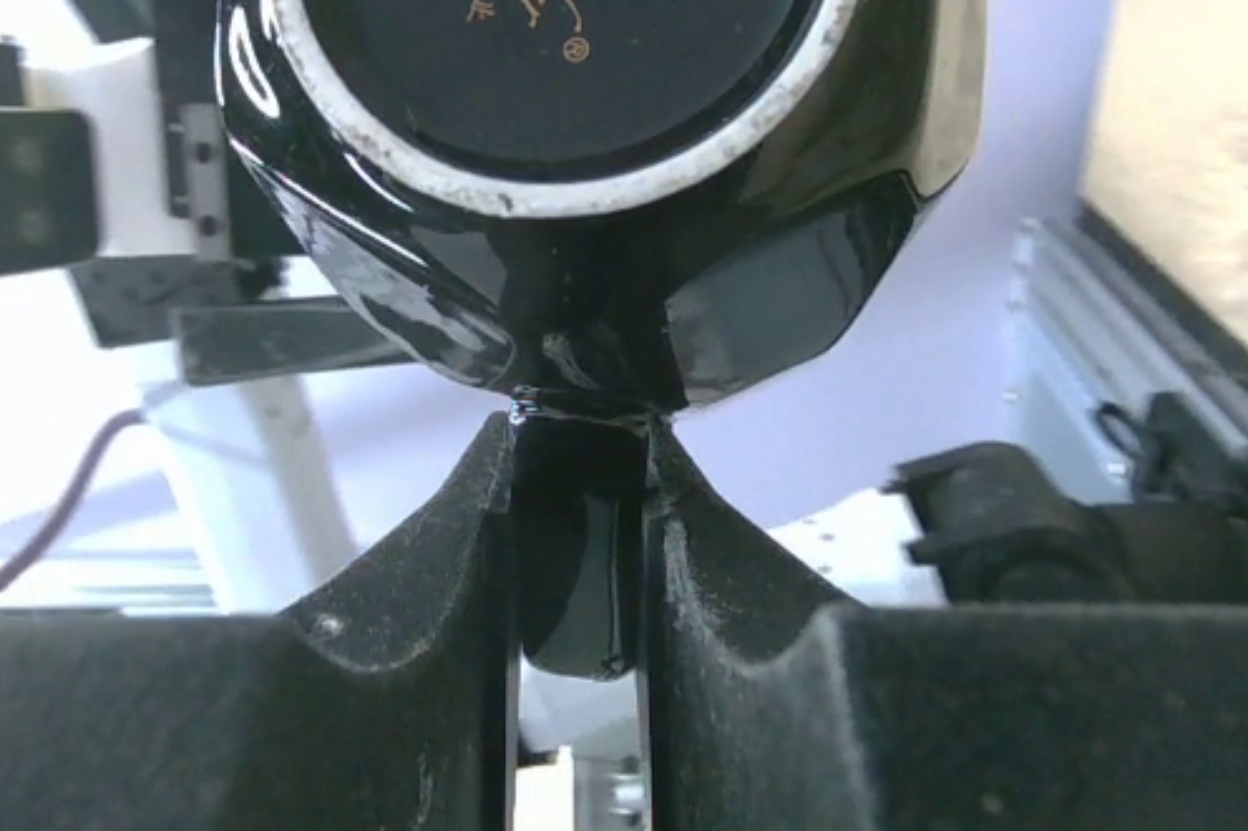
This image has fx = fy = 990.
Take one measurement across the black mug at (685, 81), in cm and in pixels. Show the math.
Actual size ≈ 6.8 cm
Edges: (220, 81), (980, 81)
Size in pixels = 980 − 220 = 760 px
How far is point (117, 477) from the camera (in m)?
0.789
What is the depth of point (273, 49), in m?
0.082
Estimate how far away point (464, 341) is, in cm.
9.9
